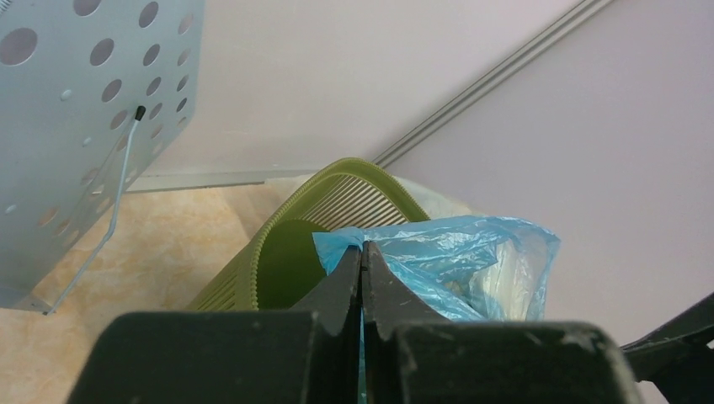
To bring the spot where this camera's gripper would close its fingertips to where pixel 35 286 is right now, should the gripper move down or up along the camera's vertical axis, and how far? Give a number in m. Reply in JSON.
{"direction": "down", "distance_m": 0.066}

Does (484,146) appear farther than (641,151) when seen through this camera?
Yes

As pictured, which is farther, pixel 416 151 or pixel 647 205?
pixel 416 151

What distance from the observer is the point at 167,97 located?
1.176ft

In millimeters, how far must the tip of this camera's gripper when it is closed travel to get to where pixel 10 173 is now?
225

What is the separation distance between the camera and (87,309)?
1.268 ft

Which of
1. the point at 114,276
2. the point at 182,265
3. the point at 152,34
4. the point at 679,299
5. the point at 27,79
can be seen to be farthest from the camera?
the point at 679,299

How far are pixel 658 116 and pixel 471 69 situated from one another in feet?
1.152

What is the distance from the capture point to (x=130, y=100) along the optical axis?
0.292 meters

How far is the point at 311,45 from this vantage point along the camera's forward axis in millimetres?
461

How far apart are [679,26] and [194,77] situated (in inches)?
31.48

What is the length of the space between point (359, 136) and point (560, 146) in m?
0.423

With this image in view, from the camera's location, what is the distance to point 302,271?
0.463m

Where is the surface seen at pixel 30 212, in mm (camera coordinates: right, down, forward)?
(-245, 8, 265)

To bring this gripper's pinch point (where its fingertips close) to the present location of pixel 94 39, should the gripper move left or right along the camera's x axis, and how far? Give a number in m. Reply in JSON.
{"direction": "left", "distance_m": 0.156}

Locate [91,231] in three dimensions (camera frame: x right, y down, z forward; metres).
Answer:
(-0.321, 0.035, 0.425)

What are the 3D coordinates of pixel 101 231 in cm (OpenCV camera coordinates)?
(-31.5, 3.5, 43.4)

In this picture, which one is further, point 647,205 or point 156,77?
point 647,205

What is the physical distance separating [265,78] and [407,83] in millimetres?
299

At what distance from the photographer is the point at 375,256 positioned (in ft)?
0.402

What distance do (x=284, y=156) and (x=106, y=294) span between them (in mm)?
376

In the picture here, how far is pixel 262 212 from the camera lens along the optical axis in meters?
0.632

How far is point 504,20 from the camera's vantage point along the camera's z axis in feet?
2.080

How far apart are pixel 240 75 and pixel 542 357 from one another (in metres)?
0.477

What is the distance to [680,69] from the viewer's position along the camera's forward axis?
641 mm

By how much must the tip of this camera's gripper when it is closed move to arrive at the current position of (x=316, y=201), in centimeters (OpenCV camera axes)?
(-4.7, -2.0, 21.6)

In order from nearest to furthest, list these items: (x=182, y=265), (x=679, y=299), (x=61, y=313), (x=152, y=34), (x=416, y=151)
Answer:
(x=152, y=34) < (x=61, y=313) < (x=182, y=265) < (x=679, y=299) < (x=416, y=151)
